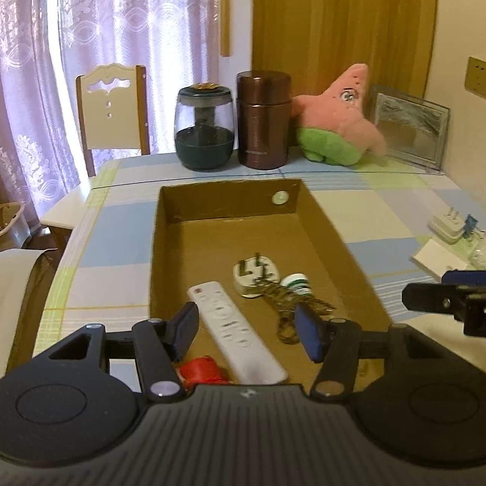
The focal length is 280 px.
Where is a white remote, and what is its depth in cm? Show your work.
Pixel: (232, 323)
Opposite edges: (218, 348), (250, 324)
Apparent size = sqrt((250 - 218)^2 + (348 - 324)^2) = 40 px
Physical size: about 3.9 cm
Depth = focal length * physical size / apparent size = 280 * 3.9 / 40 = 27.3 cm
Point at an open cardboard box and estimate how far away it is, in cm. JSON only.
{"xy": [330, 240], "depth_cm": 33.7}
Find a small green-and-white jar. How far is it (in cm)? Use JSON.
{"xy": [296, 283], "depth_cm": 30.0}
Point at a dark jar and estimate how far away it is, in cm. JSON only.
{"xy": [205, 129], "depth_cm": 50.4}
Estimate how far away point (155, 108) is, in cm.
127.5
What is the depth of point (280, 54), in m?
0.499
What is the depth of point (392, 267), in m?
0.355
